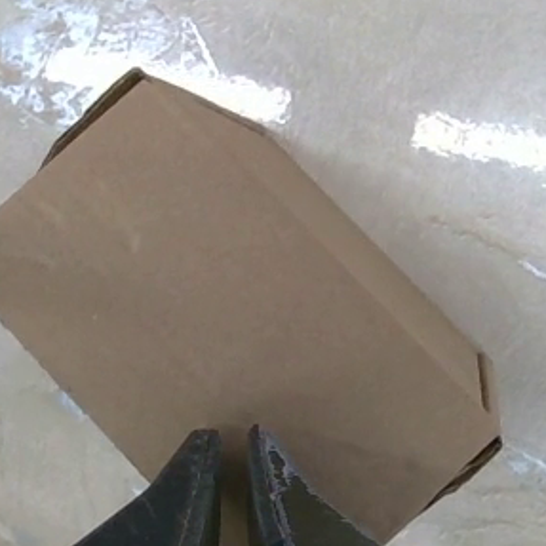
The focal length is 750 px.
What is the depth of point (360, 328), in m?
0.15
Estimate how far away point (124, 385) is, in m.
0.16
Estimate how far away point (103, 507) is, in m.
0.30
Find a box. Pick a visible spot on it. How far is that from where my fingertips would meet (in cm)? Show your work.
Where the fingertips would meet: pixel (230, 446), depth ≈ 14.9 cm
Box: pixel (174, 269), depth ≈ 15.8 cm
Ahead = object depth − fingertip depth = 15.8 − 14.9 = 0.9 cm
Right of the fingertips ≈ -1.2 cm
Down from the fingertips ≈ -3.6 cm
Straight-line distance = √(ahead² + right² + down²) = √(0.9² + (-1.2)² + (-3.6)²) = 3.9 cm
